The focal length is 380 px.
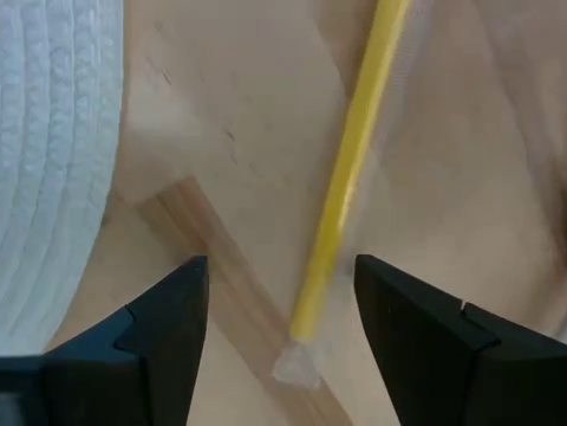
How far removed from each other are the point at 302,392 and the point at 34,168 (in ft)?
0.375

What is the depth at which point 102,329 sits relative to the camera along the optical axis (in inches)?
2.46

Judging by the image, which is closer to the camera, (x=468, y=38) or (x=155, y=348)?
(x=155, y=348)

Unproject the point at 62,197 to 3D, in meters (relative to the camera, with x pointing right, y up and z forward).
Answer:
(-0.060, 0.004, 0.100)

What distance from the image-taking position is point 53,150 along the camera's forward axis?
96mm

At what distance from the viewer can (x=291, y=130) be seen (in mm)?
105

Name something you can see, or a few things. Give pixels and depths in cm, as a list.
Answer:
- yellow-handled utensil (345, 191): 11.3 cm

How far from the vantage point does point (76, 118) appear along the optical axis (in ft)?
0.306

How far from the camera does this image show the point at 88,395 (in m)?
0.041

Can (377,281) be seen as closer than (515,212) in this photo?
Yes

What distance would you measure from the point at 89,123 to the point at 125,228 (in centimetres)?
3.1

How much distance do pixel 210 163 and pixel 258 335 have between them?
0.198ft

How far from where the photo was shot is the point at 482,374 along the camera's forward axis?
2.52 inches

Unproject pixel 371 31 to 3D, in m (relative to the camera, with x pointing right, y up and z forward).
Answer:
(0.022, 0.045, 0.097)

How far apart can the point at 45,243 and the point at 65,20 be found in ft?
0.194

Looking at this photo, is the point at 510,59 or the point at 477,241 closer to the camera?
the point at 510,59

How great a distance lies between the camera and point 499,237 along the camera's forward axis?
0.125 meters

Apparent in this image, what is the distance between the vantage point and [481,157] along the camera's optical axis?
0.115m
